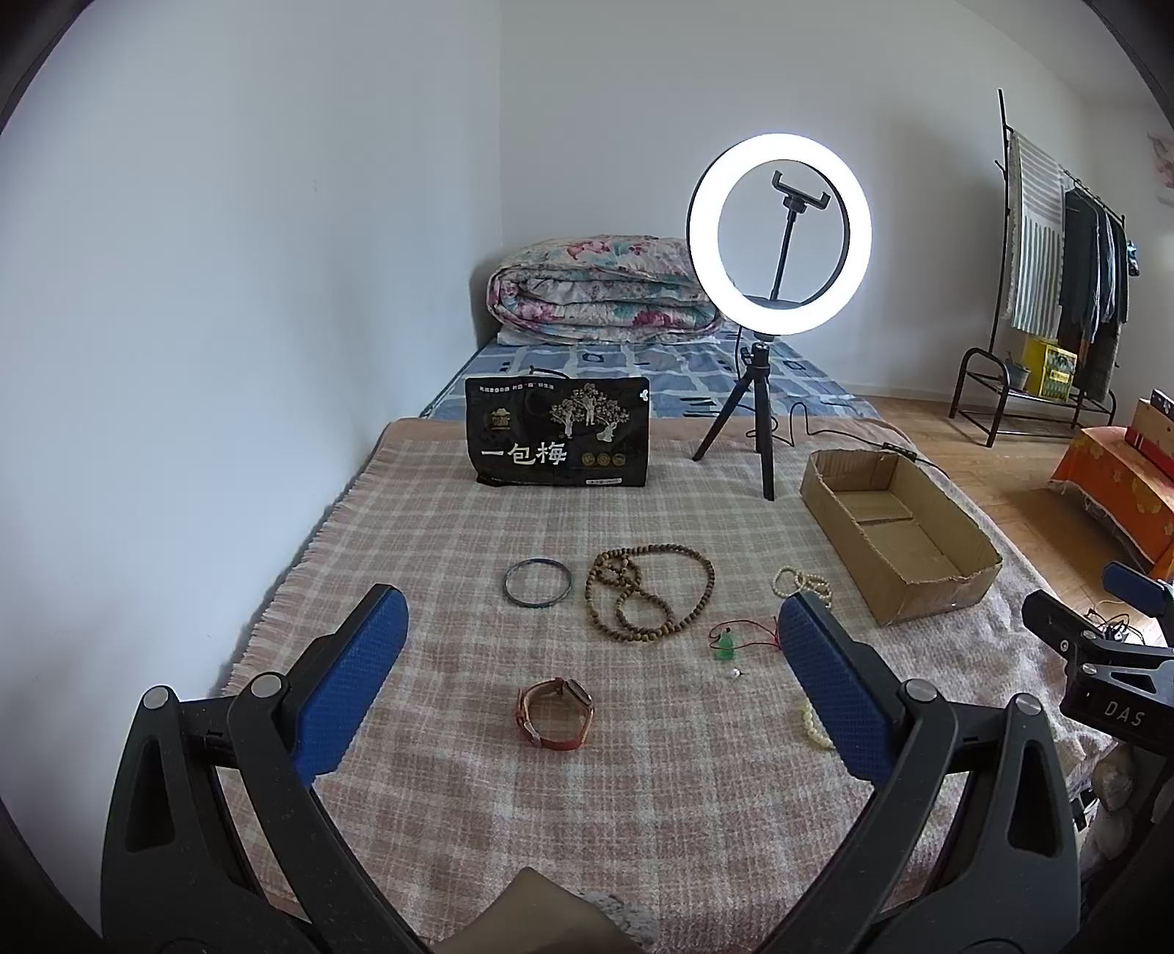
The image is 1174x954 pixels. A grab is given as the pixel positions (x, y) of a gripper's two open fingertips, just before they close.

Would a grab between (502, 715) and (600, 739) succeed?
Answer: Yes

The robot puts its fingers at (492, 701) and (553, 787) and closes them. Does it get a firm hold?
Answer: No

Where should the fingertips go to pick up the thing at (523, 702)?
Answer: [[503, 720], [609, 708]]

